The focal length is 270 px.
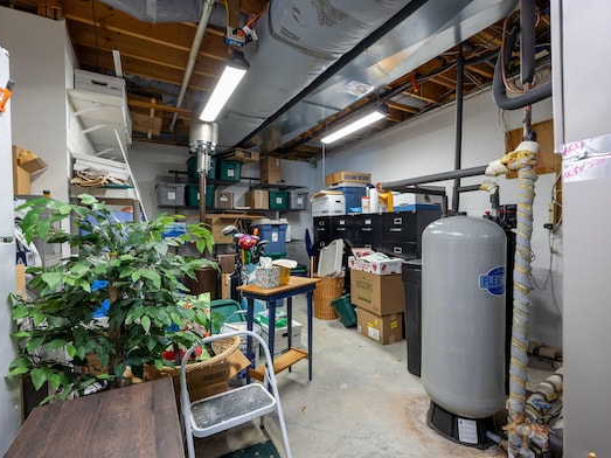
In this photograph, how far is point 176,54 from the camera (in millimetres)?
2752

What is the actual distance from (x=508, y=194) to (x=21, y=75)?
15.5 ft

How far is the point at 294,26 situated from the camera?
5.57ft

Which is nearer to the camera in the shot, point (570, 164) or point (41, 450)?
point (41, 450)

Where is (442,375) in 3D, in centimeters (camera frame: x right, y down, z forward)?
(79, 86, 166)

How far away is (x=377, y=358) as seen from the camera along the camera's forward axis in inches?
105

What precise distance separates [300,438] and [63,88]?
3.05 metres

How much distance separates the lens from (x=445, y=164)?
3.93m

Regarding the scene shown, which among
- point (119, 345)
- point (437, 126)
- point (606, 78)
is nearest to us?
point (606, 78)

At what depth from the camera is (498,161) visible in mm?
1599

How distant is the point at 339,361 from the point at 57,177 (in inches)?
112

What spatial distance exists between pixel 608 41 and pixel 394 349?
2719 mm

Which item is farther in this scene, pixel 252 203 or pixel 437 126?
pixel 252 203

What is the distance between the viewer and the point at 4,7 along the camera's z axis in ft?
6.13

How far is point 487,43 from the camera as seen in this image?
2.56m

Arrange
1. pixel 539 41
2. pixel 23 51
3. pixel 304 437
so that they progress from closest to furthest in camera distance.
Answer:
pixel 304 437 < pixel 23 51 < pixel 539 41

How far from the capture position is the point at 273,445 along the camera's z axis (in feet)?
5.08

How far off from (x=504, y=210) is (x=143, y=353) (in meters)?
2.53

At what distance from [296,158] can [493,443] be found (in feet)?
17.7

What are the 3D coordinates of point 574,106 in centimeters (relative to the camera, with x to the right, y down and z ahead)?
(79, -36, 86)

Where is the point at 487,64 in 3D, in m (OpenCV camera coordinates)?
(1.94, -1.76, 3.09)

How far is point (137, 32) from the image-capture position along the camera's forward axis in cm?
236
